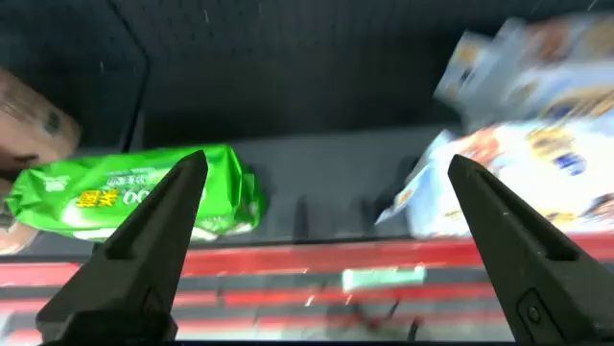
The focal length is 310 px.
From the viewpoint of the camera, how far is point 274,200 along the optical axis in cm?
36.6

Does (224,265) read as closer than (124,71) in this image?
Yes

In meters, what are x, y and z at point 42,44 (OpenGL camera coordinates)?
(-0.392, 0.196, -0.459)

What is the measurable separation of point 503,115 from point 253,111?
0.299 m

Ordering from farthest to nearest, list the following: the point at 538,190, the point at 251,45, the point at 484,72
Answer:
the point at 251,45
the point at 484,72
the point at 538,190

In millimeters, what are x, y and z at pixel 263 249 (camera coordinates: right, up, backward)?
(-51, -76, -342)

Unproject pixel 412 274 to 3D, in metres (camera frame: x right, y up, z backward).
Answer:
(0.115, -0.108, -0.360)

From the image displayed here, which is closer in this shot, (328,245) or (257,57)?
(328,245)

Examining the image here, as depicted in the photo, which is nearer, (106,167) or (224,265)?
(106,167)

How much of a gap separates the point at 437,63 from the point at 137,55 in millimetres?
440

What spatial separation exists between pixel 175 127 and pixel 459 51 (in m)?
0.359

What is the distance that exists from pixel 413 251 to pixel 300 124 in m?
0.206

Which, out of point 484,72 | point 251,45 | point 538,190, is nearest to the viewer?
point 538,190

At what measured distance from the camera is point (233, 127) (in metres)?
0.419

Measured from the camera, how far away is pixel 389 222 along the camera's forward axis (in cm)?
34.7

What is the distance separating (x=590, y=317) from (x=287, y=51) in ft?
1.534

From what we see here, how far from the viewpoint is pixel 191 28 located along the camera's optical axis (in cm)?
44.1

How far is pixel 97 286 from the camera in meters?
0.070

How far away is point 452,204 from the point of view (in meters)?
0.257

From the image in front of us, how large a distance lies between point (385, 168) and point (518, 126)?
142 mm

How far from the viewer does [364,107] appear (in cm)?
41.7

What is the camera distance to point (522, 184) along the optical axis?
9.87 inches

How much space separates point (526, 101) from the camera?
0.323 m
